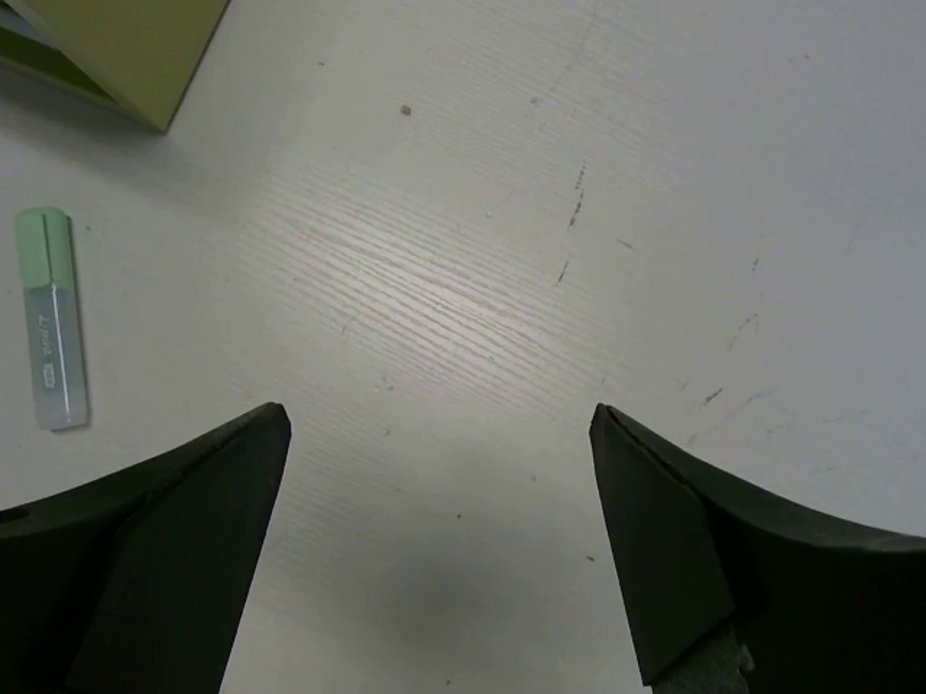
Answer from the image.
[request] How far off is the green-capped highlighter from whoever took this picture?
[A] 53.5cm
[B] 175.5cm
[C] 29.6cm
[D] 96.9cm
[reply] [C] 29.6cm
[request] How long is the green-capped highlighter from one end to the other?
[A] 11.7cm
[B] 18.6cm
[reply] [A] 11.7cm
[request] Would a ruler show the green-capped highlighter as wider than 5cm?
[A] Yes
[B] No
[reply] [B] No
